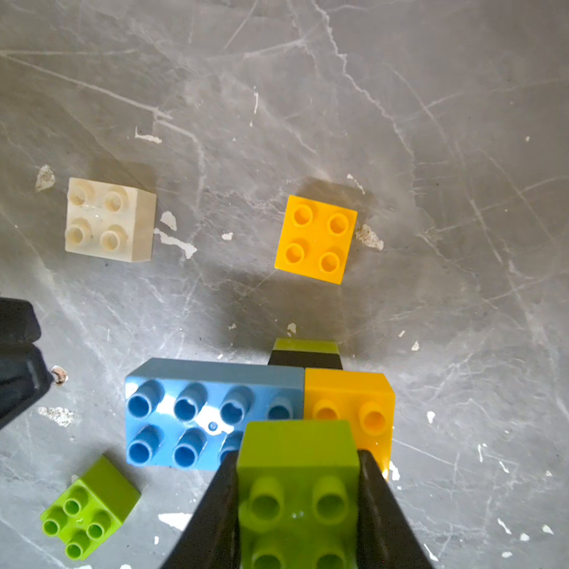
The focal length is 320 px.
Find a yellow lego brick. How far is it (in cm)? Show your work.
Position in the image: (316, 238)
Edges: (281, 231), (349, 248)
Size in pixels = √((349 - 281)² + (248 - 231)²) = 70 px
Physical size ≈ 3.1 cm
Distance = focal length × physical size / size in pixels = 320 × 3.1 / 70 = 14.2 cm
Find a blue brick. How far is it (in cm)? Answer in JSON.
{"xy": [193, 404], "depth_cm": 11.4}
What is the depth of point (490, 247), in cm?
16.1
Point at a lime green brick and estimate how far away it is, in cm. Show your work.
Position in the image: (297, 467)
Edges: (238, 494), (357, 494)
Size in pixels = 357 - 238 = 119 px
Physical size ≈ 2.9 cm
Distance = focal length × physical size / size in pixels = 320 × 2.9 / 119 = 7.8 cm
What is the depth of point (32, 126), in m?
0.16
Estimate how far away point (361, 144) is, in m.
0.16
